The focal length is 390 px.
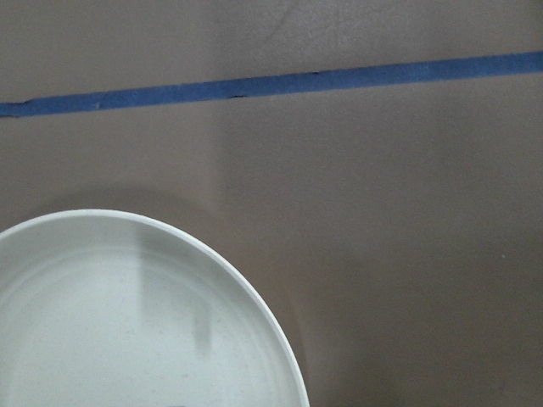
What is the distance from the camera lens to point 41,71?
21.7cm

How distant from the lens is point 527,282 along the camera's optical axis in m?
0.181

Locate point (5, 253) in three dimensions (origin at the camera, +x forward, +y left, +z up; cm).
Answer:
(19.1, 13.1, -2.5)

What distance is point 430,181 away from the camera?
18.9 centimetres

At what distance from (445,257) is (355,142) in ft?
0.228

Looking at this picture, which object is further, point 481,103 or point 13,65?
point 13,65

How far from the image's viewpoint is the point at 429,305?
0.186m

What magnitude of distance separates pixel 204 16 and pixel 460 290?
0.188 m

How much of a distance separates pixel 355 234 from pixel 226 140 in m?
0.080

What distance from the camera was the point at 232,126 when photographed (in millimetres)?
202

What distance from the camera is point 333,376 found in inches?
7.48

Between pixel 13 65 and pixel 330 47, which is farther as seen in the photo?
pixel 13 65

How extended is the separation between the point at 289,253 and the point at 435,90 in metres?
0.107

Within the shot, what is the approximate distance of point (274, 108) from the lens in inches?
7.86

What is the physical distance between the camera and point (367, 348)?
0.619ft

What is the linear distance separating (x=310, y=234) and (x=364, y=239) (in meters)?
0.026

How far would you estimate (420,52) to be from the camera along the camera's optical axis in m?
0.192

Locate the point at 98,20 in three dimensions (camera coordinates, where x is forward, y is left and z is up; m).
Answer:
(0.214, 0.095, 0.099)

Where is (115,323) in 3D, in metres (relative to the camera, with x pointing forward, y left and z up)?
(0.202, 0.081, -0.063)

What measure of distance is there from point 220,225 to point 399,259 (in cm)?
9.0

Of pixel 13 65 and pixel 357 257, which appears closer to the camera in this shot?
pixel 357 257
